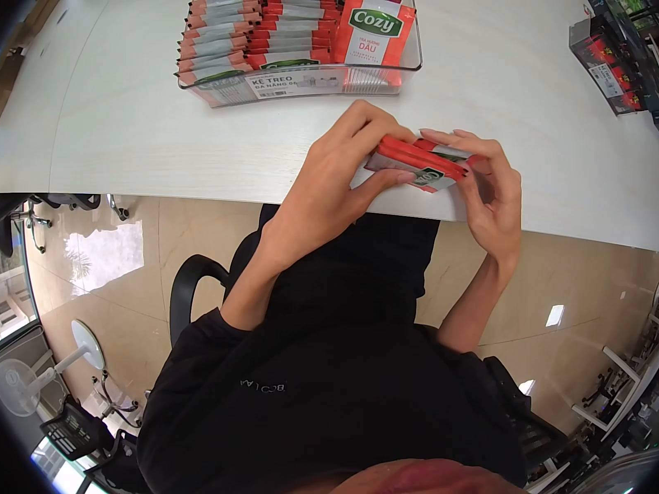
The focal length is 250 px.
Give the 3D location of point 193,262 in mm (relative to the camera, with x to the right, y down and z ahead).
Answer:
(-288, 36, 479)

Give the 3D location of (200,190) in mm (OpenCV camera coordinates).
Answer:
(-132, -55, 230)

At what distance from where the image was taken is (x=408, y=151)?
0.178m

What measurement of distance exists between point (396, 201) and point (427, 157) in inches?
2.74

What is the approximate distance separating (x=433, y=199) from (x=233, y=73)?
22.6 centimetres

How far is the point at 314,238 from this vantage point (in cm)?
20.8

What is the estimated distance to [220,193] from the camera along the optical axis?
9.20 inches

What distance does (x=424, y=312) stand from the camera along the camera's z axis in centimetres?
109.7

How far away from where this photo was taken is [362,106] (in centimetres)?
17.8

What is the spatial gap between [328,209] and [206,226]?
0.959m

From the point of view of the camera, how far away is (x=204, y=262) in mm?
497

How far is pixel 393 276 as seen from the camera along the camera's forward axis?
18.84 inches

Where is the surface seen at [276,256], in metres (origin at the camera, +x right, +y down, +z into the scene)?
(-0.047, 0.009, 0.222)

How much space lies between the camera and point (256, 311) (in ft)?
0.995

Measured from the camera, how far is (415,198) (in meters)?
0.244
